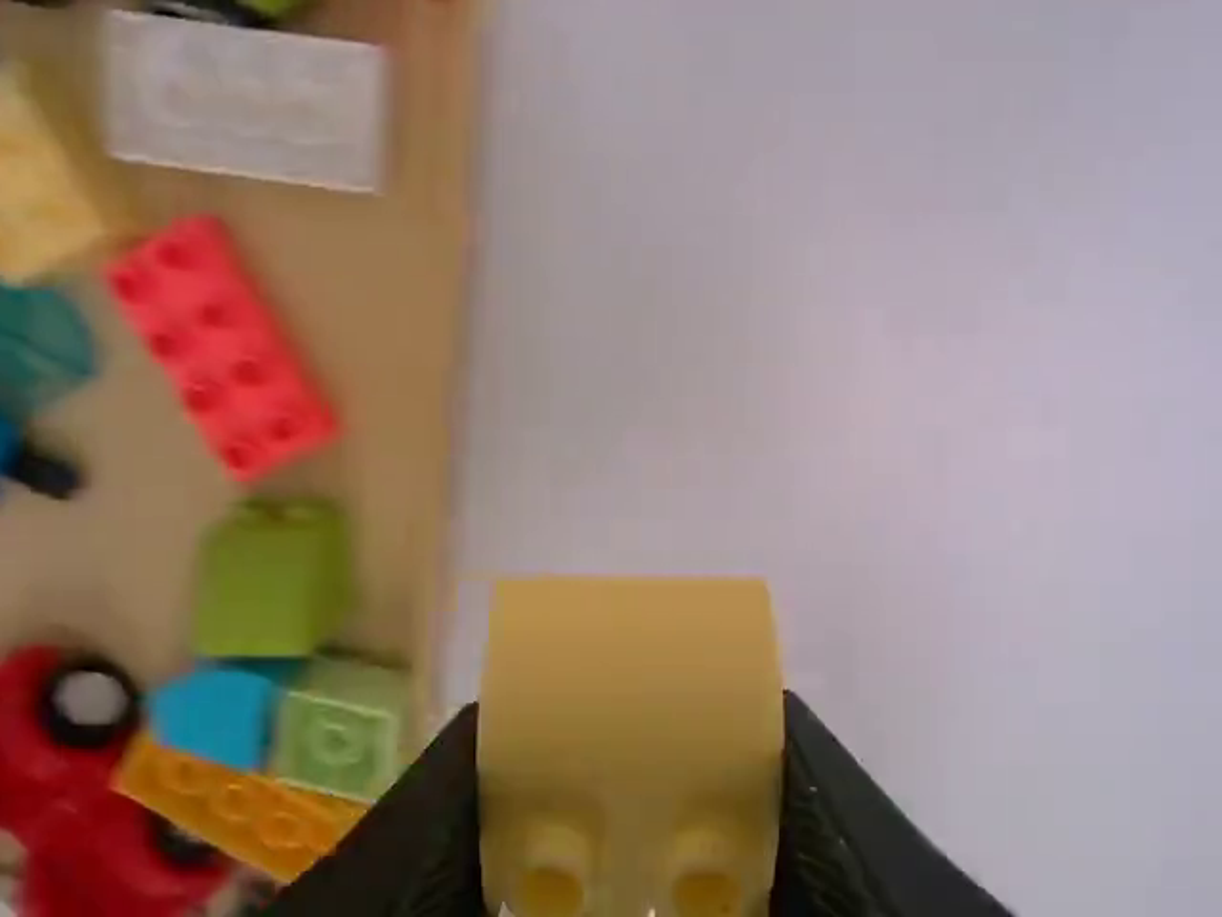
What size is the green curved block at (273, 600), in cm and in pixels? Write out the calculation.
Real size ≈ 4.2 cm
Endpoints: (273, 503), (273, 656)
Size in the image = 656 − 503 = 153 px
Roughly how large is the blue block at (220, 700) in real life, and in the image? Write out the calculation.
Real size ≈ 2.8 cm
Endpoints: (168, 683), (271, 717)
Size in the image = √((271 − 168)² + (717 − 683)²) = 108 px
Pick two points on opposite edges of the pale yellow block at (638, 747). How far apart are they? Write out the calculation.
Real size ≈ 3.2 cm
Endpoints: (480, 747), (781, 747)
Size in the image = 781 − 480 = 301 px
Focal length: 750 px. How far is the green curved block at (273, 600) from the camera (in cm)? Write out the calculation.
Depth = focal length × real size ÷ size in the image = 750 × 4.2 ÷ 153 = 20.6 cm
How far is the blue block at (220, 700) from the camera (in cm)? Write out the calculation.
Depth = focal length × real size ÷ size in the image = 750 × 2.8 ÷ 108 = 19.4 cm
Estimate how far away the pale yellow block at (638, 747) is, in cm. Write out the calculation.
Depth = focal length × real size ÷ size in the image = 750 × 3.2 ÷ 301 = 8.0 cm
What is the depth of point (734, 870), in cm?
7.8
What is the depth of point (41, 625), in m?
0.23
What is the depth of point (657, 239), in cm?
18.5
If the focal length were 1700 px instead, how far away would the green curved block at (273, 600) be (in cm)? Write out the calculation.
Depth = focal length × real size ÷ size in the image = 1700 × 4.2 ÷ 153 = 46.7 cm
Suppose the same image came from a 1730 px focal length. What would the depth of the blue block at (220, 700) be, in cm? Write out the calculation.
Depth = focal length × real size ÷ size in the image = 1730 × 2.8 ÷ 108 = 44.9 cm
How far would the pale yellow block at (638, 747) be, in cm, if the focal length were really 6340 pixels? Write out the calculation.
Depth = focal length × real size ÷ size in the image = 6340 × 3.2 ÷ 301 = 67.4 cm
